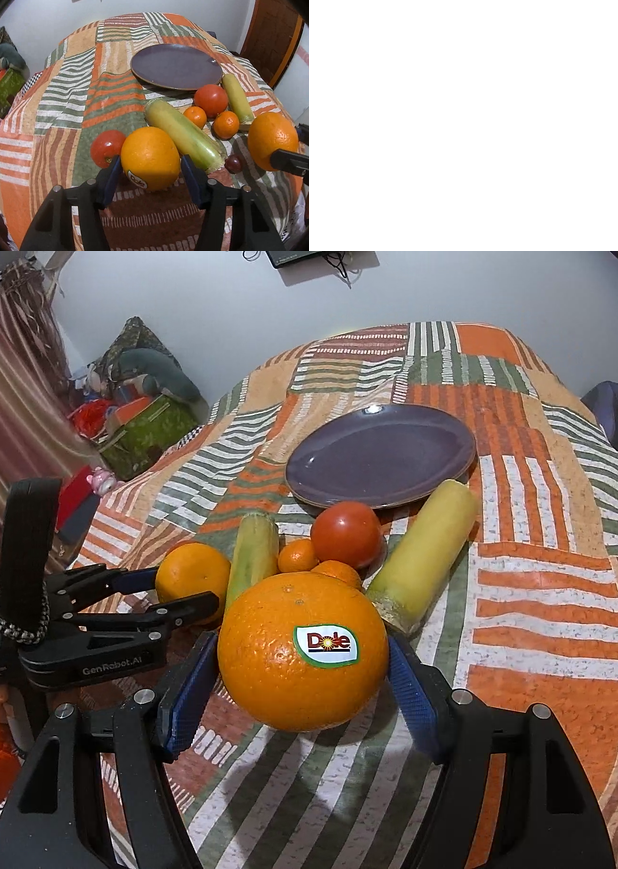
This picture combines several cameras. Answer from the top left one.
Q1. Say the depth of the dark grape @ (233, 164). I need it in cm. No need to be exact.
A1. 12 cm.

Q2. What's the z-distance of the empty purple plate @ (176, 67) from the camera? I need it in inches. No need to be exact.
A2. 10 in.

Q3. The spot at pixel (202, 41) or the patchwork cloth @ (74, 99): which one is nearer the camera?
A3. The patchwork cloth @ (74, 99).

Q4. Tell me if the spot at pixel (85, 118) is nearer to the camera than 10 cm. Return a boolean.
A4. False

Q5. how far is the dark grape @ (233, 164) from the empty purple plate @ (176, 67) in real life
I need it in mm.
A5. 218 mm.

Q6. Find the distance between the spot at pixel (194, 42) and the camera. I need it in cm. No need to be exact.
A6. 34 cm.

